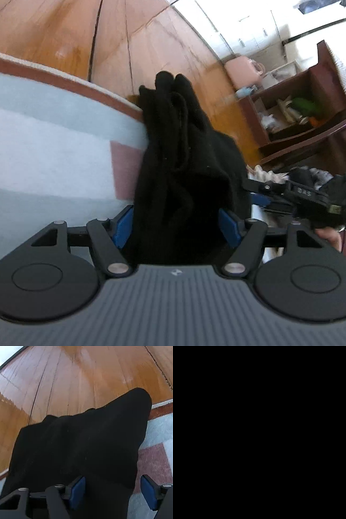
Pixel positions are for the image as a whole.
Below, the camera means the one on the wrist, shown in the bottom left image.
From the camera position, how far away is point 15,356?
1.23 m

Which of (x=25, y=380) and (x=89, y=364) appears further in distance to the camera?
(x=25, y=380)

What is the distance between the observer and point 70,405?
1.206 ft

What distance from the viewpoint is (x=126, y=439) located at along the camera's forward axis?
0.544 feet

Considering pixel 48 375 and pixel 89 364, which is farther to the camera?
pixel 48 375

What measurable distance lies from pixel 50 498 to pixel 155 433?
0.19 m

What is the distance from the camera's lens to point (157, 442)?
21.7 cm

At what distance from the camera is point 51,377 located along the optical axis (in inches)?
20.47

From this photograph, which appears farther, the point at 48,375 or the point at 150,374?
the point at 48,375

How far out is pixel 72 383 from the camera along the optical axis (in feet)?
1.38

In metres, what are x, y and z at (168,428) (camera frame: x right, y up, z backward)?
(0.117, 0.007, -0.217)

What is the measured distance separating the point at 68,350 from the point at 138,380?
0.41m

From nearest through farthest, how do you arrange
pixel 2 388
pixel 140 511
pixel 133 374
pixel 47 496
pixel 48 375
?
1. pixel 47 496
2. pixel 140 511
3. pixel 133 374
4. pixel 48 375
5. pixel 2 388

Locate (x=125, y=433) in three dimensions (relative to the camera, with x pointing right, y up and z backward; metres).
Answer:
(0.041, -0.001, -0.169)

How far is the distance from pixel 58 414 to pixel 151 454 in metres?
0.23

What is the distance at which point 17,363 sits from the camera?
3.388ft

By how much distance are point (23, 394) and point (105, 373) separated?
36.9cm

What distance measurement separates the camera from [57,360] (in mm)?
588

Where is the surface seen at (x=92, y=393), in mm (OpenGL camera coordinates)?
(11, 84, -349)

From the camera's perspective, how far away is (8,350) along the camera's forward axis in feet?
3.83

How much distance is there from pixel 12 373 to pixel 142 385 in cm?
91.1

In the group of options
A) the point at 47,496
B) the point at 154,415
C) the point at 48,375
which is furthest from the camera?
the point at 48,375

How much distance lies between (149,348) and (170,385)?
14.7 centimetres
